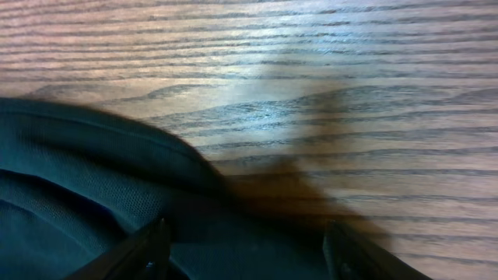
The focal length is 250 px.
Tell me how to nudge the arm so it's aiming right at the dark cloth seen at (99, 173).
70 mm left and 6 mm up, then it's aligned.
How far away does the dark cloth sit from the point where this was shot?
Roughly 120 mm from the viewpoint.
